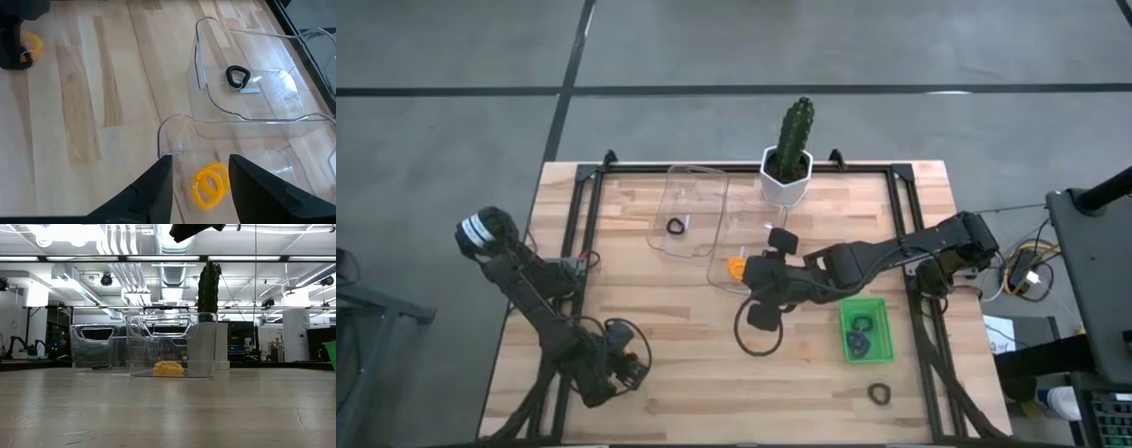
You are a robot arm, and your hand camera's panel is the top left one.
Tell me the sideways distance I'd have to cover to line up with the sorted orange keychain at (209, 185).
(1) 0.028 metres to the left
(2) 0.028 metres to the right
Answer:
(2) 0.028 metres to the right
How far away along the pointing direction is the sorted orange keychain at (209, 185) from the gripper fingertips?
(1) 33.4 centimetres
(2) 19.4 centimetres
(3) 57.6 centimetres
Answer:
(2) 19.4 centimetres
